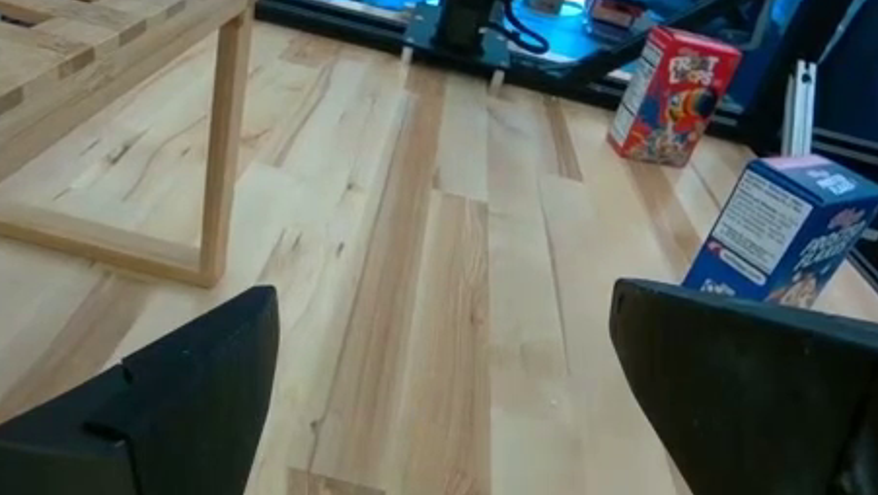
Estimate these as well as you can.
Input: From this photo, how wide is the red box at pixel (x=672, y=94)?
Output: 83 mm
